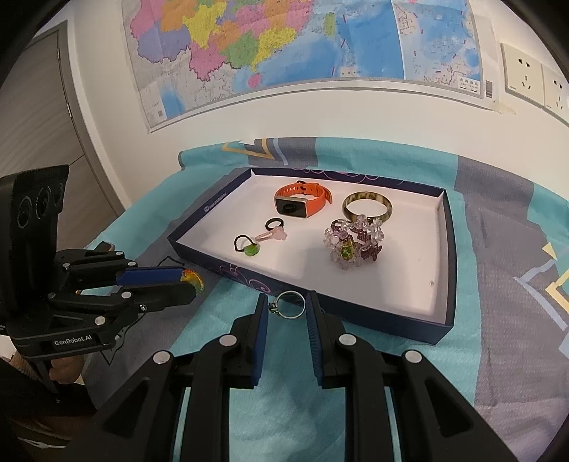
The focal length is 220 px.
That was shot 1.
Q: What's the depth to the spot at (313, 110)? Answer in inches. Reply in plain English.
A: It's about 13.4 inches away.
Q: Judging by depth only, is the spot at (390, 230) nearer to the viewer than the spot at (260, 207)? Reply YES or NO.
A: YES
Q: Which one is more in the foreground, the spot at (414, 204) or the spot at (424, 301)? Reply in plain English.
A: I'd say the spot at (424, 301).
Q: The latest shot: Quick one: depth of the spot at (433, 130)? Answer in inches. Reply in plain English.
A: Looks like 10.1 inches.
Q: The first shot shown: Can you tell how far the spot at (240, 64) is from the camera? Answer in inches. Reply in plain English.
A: 12.7 inches from the camera.
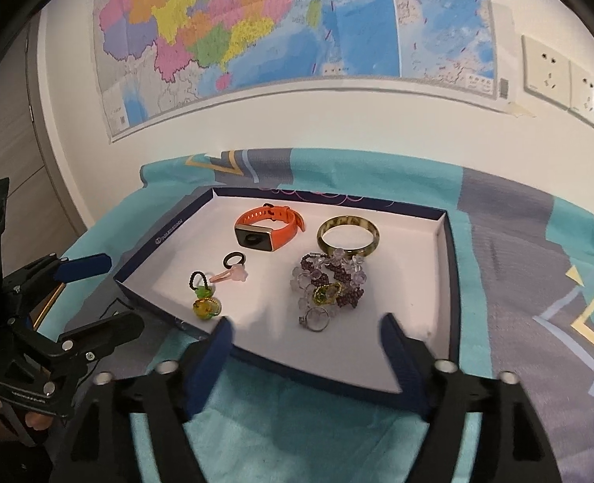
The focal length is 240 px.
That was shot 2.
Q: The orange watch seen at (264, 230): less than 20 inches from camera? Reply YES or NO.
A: YES
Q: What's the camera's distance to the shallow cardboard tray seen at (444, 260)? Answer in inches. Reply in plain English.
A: About 7.4 inches from the camera.
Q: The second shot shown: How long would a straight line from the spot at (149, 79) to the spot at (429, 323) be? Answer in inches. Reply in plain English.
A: I get 25.3 inches.
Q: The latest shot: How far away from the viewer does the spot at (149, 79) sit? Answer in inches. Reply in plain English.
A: I'd estimate 14.7 inches.
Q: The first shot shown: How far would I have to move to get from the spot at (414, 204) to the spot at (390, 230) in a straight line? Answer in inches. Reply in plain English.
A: 2.6 inches
